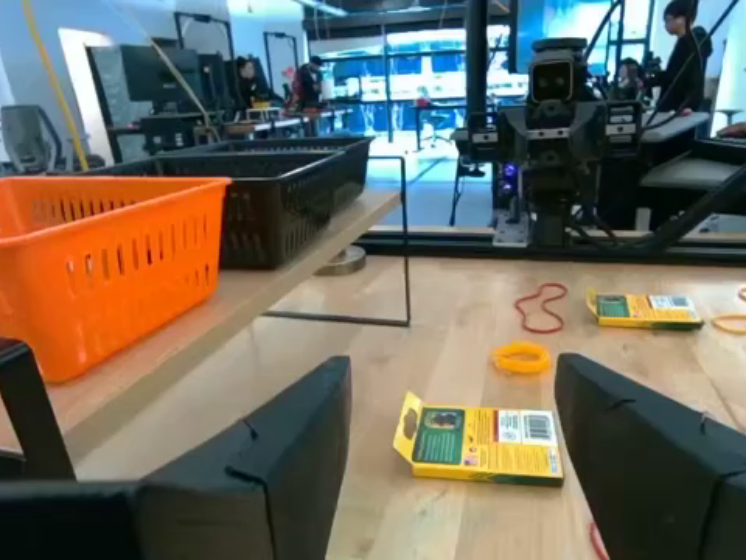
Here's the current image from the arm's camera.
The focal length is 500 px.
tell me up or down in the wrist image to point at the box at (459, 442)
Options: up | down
down

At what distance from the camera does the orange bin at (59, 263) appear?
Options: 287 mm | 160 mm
160 mm

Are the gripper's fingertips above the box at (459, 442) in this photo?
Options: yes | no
yes

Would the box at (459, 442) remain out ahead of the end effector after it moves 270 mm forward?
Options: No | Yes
No

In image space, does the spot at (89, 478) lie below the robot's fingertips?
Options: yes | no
yes

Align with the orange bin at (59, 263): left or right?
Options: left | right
left

